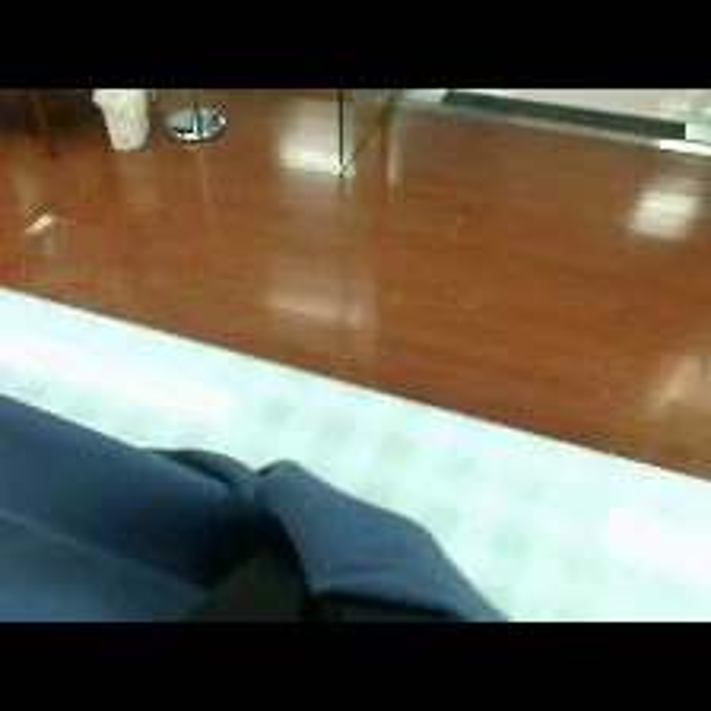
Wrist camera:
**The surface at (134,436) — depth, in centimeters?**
88.6 cm

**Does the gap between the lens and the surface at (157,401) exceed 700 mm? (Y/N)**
Y

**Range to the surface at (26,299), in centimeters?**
106.7 cm

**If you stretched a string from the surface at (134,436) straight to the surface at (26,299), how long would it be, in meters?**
0.331 m

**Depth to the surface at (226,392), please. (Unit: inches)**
36.6 in

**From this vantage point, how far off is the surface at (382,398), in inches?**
35.9 in

